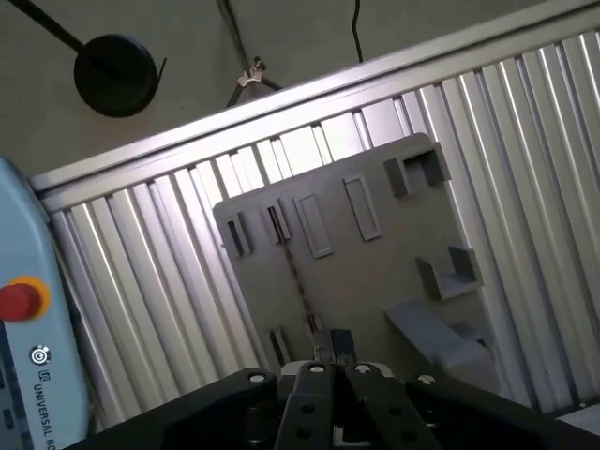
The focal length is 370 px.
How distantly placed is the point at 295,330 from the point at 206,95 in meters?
0.964

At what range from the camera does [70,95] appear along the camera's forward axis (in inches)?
43.95

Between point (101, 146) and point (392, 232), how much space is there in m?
1.082

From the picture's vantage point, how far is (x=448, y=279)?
0.334m

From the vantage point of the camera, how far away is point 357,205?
1.077 feet

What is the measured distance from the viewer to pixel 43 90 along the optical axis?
1.116 metres

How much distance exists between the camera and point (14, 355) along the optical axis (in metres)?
0.304

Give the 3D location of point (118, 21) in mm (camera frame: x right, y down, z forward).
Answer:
(-547, -624, 1100)

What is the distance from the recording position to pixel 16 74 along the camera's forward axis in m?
1.112

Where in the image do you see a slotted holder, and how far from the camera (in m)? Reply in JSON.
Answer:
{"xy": [277, 217], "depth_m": 0.316}

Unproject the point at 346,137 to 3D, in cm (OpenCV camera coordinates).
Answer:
(4.2, -8.3, 33.7)

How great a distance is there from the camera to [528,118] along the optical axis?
0.342 metres

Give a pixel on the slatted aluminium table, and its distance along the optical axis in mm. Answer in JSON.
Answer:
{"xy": [159, 282], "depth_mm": 338}

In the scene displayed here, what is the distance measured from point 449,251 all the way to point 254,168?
194 millimetres

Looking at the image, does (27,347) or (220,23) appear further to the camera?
(220,23)

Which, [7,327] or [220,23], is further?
[220,23]

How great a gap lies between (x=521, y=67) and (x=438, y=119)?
0.095 metres

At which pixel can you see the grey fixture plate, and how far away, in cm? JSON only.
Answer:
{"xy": [374, 272], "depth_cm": 33.8}

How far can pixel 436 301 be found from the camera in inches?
13.47
